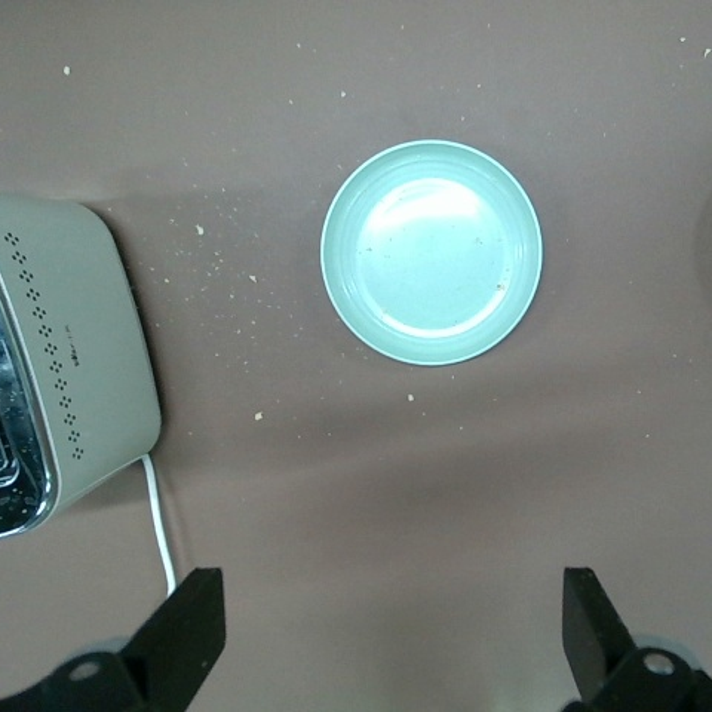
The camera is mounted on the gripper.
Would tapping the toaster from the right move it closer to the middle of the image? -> No.
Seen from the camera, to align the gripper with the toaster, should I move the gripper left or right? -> Left.
